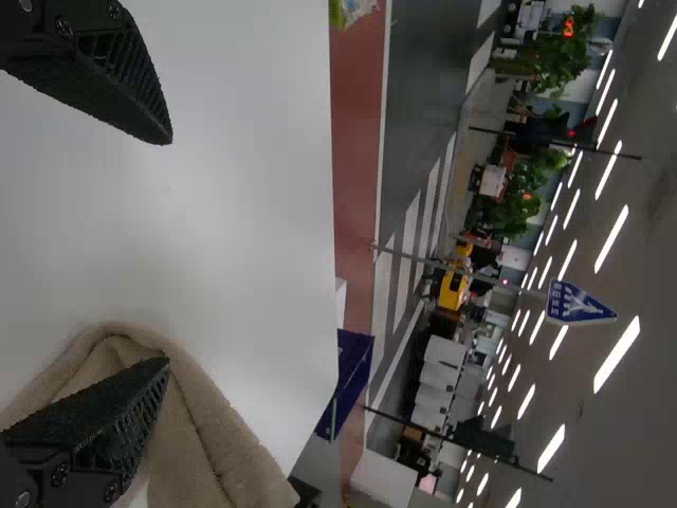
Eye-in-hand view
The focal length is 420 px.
[request] Let me know whether pixel (491, 436) is farther from the camera than 3 m. Yes or no?
[reply] Yes
[request] Compare the depth of pixel (474, 342) and pixel (152, 276). Which is farther?
[reply] Pixel (474, 342).
[request] what's the real distance pixel (438, 118) to pixel (636, 423)
In metres, please.
[reply] My estimate is 3.84 m.
[request] How far does pixel (674, 197) lie from the point of view of this shot? In metres, please.
[reply] Its depth is about 4.59 m.
[request] Checking: how far is pixel (491, 436) from pixel (152, 276)? In metres, please.
[reply] roughly 5.66 m
[request] From the camera's viewpoint, is pixel (114, 290) closer in than pixel (636, 423)? Yes or no?
[reply] Yes
[request] Say the depth of pixel (438, 118). In metres, please.
[reply] It's 4.93 m away.
[request] What's the 3D distance pixel (114, 290) to pixel (474, 342)? In metres, please.
[reply] About 9.92 m apart.
